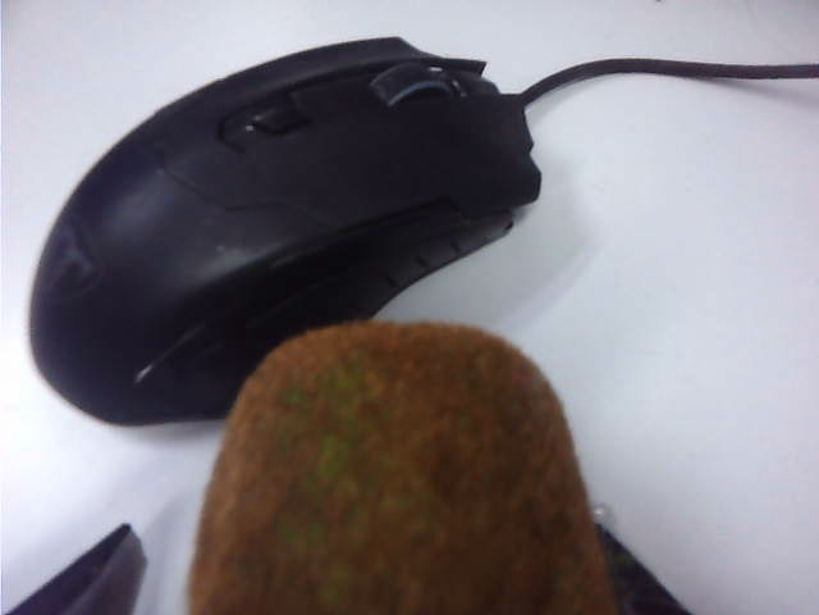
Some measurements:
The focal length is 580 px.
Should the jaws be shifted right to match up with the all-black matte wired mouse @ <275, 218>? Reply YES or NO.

NO.

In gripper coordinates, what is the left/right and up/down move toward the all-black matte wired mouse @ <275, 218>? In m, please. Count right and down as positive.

-0.018, -0.038

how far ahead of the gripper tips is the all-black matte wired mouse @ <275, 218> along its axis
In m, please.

0.039

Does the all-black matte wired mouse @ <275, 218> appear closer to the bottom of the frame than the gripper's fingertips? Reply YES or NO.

NO.

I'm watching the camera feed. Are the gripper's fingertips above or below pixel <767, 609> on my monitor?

Above.

